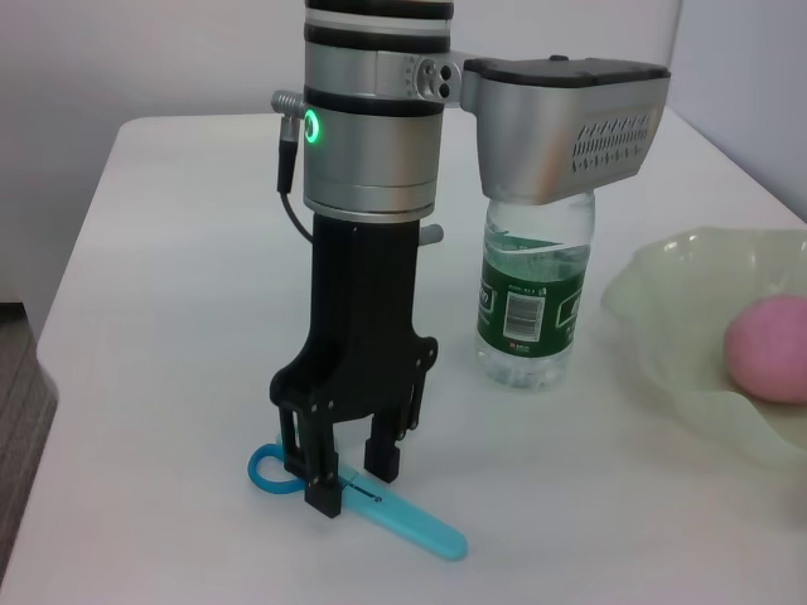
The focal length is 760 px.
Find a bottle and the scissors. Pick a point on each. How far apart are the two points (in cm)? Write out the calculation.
Bottle: pixel (536, 245), depth ≈ 40.9 cm
Scissors: pixel (366, 497), depth ≈ 38.8 cm
Gap in the image plane ≈ 15.8 cm
Depth gap = 40.9 − 38.8 = 2.1 cm
Total distance = √(gap in the image plane² + depth gap²) = √(15.8² + 2.1²) = 15.9 cm
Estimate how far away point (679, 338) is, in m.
0.495
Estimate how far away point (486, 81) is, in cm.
29.1
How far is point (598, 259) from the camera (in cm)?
59.9
